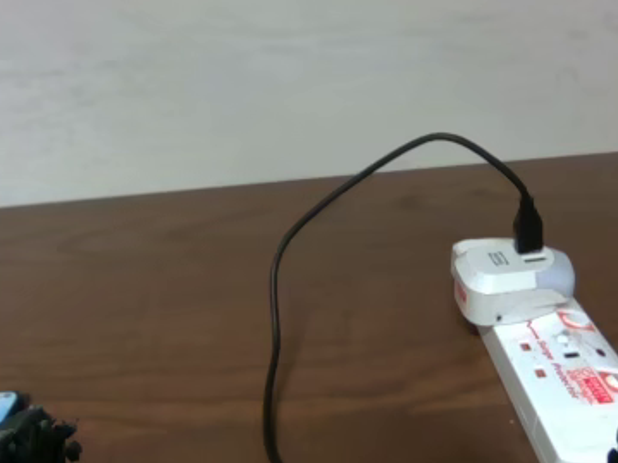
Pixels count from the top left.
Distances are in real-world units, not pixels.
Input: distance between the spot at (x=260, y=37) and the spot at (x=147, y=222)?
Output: I get 217 mm.
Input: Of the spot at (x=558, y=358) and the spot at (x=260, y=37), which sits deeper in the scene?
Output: The more distant is the spot at (x=260, y=37).
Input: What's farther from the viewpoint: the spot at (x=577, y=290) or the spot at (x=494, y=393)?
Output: It's the spot at (x=577, y=290).
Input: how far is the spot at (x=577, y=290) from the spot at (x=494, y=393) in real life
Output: It's about 126 mm.
